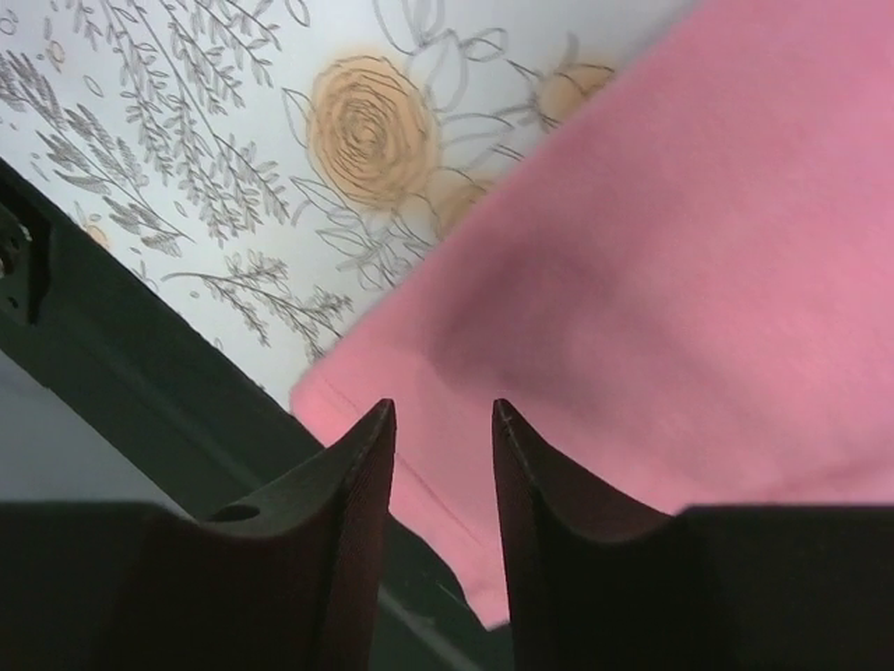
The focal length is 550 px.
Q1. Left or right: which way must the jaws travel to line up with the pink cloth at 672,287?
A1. right

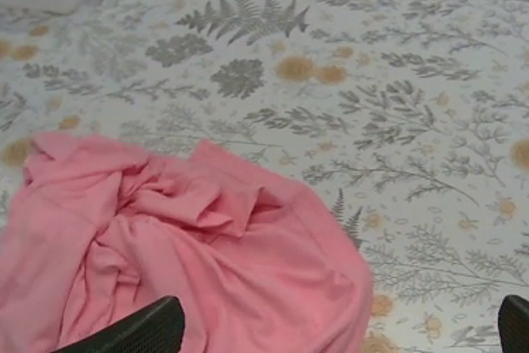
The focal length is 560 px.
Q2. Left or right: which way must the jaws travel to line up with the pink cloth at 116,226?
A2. left

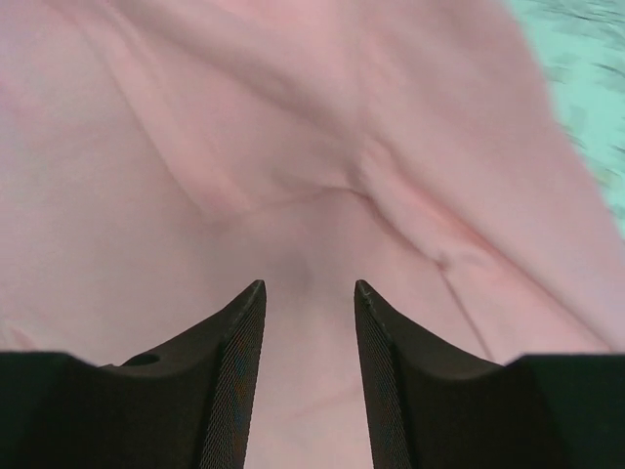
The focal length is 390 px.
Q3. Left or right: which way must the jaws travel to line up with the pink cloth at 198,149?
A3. left

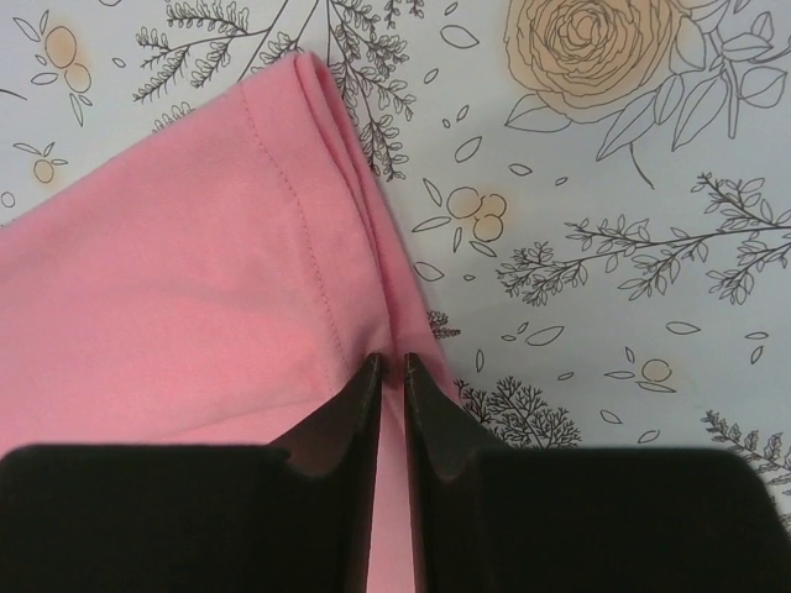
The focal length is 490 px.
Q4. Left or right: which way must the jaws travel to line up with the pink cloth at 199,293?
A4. left

